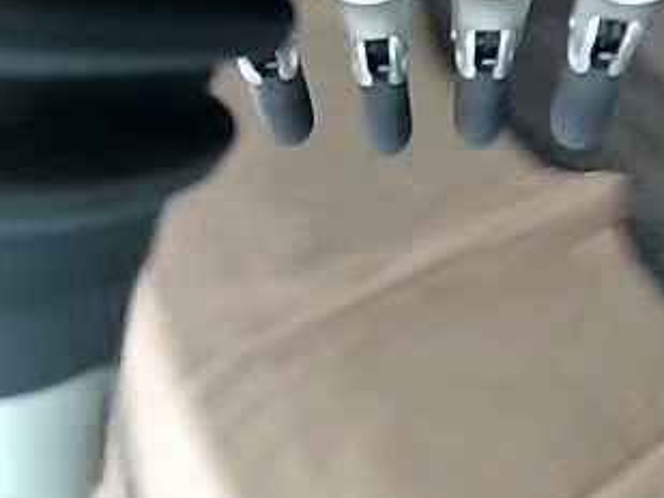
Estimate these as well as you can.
Compared to the spot at [181, 134], how much farther from the lens is the spot at [312, 293] in cm?
Answer: 39.4 cm
Compared to the spot at [63, 116], how much farther from the lens is the spot at [508, 187] in cm?
Answer: 45.7 cm
How far away does the spot at [304, 357] sit from the point where this was shot in cm?
Answer: 44.5 cm
Has the spot at [351, 314] got more than 110 cm of space between it and the camera? Reply YES or NO.
Answer: NO
From where this photo was taken, how far away is the spot at [654, 320] in cm?
Answer: 48.7 cm
Determine the distance from the spot at [63, 116] to the spot at [312, 293]. (Unit: cm)
Answer: 40.3 cm
